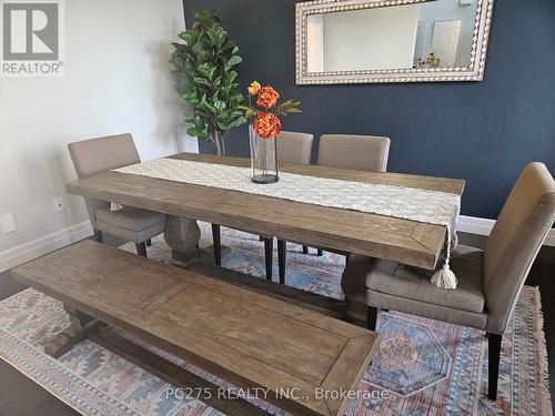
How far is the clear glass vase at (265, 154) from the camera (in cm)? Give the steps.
Edges: (251, 124), (253, 182)
True span: about 32.1 cm
Span in the image = sqrt((253 - 251)^2 + (182 - 124)^2) = 58 px
Focal length: about 350 px
Distance = focal length * true span / span in the image = 350 * 32.1 / 58 = 193.7 cm
